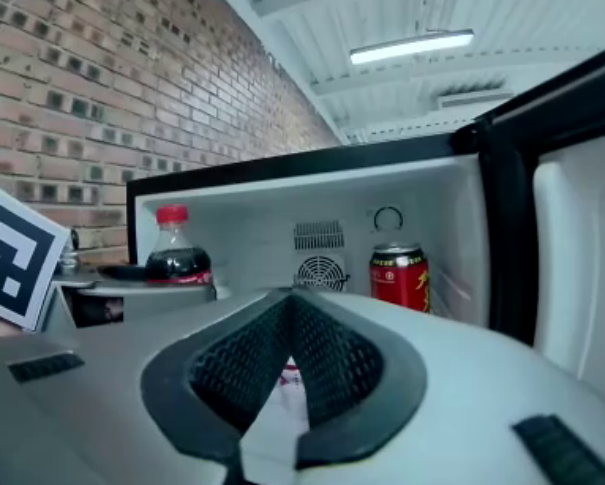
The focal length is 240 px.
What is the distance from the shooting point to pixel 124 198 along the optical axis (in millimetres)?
621

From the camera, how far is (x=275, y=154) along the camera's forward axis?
158.1cm

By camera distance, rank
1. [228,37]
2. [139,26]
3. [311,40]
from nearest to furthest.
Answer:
[139,26] < [228,37] < [311,40]

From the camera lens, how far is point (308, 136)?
2.294 m

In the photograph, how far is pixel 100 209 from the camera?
1.818 ft

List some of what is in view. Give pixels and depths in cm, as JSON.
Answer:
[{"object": "held bottle", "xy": [174, 250], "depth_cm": 20.4}]

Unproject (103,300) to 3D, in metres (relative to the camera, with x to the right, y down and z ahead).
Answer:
(-0.123, 0.044, 0.129)

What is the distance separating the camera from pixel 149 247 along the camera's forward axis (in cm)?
28.9

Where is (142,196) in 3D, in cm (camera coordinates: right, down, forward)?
(-20.3, -4.8, 26.7)

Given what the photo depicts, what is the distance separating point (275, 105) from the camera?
5.070ft

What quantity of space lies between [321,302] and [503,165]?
0.138 m

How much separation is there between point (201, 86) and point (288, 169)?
99.0 centimetres

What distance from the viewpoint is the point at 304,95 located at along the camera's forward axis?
215.7cm

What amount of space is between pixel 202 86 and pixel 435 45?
6.271ft

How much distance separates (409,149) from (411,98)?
3.795 meters

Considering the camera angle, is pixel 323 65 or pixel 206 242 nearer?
pixel 206 242

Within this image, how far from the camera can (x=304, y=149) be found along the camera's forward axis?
2140 millimetres

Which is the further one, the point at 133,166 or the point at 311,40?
the point at 311,40
